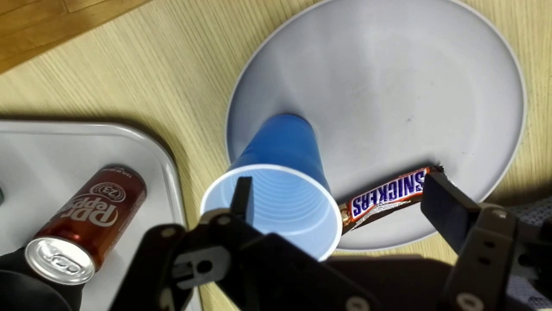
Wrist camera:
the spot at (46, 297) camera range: 41.1 cm.
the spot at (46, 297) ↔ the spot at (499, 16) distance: 58.4 cm.
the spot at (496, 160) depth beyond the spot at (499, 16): 5.1 cm.
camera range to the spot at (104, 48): 27.5 cm.
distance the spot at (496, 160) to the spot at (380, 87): 13.4 cm.
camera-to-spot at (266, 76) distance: 27.3 cm.
